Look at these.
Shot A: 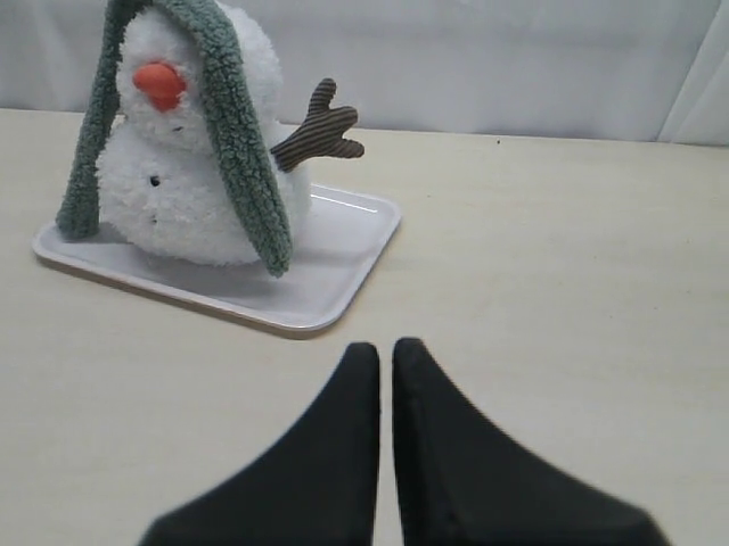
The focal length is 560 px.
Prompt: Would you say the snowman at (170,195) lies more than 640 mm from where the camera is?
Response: No

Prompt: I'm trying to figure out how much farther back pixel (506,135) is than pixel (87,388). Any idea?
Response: Pixel (506,135) sits 353 mm further back.

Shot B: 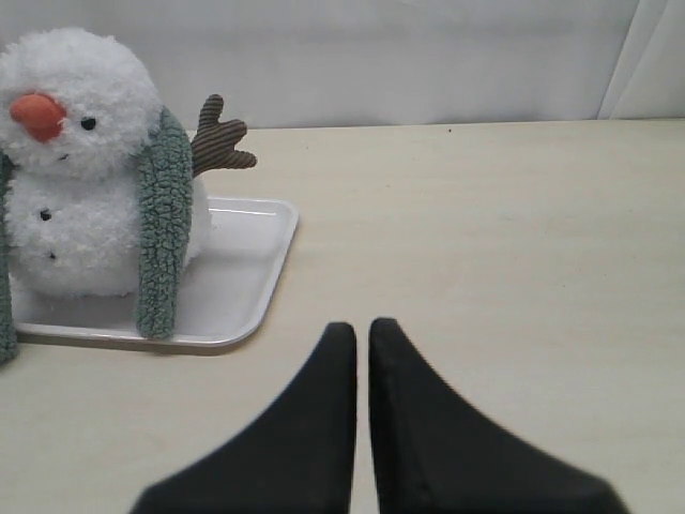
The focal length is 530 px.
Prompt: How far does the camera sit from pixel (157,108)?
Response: I'd estimate 365 mm.

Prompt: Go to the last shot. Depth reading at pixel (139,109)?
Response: Approximately 348 mm.

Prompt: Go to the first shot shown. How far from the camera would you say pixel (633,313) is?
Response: I'd estimate 424 mm.

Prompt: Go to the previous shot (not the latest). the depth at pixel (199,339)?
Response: Pixel (199,339) sits about 381 mm away.

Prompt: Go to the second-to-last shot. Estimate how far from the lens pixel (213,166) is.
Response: Around 375 mm.

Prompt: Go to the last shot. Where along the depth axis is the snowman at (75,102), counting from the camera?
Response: I'd estimate 325 mm.

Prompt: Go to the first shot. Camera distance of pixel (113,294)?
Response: Around 415 mm.

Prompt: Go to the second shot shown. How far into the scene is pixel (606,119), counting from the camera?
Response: I'd estimate 707 mm.

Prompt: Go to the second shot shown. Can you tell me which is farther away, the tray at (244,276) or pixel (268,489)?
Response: It would be the tray at (244,276).

